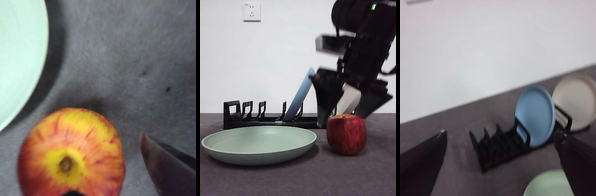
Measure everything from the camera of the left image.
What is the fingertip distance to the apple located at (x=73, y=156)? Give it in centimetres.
Around 1.6 centimetres, I'd say.
